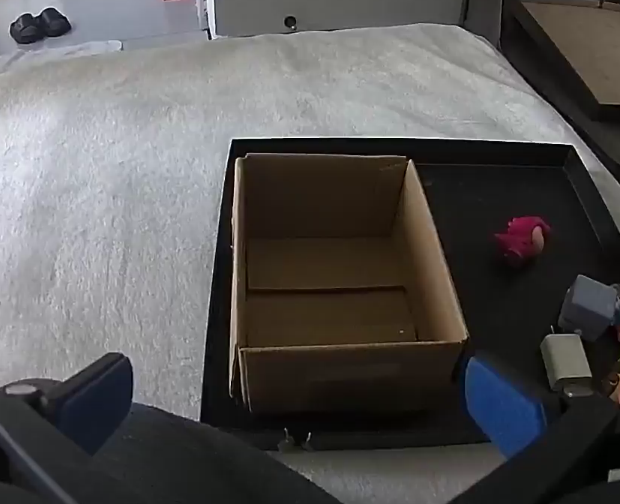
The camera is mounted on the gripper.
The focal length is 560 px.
The scene depth at the empty cardboard box at x=338, y=281 is 44.3 cm.
The white fluffy bed cover at x=8, y=191 lies at roughly 53.1 cm from the camera.
Of the pair the white charger at x=567, y=360 and the black tray at x=503, y=169, the one farther out is the black tray.
The z-distance from the camera to the pink toy at x=522, y=240 is 45.9 cm.
The grey-blue cube at x=589, y=307 lies at roughly 39.7 cm from the camera.
Of the spot at x=33, y=249 and the spot at x=438, y=43, the one with the larger depth is the spot at x=438, y=43.
The z-distance from the camera to the spot at x=562, y=189 is 54.7 cm.
The spot at x=311, y=20 appears at a camera distance of 162.3 cm.
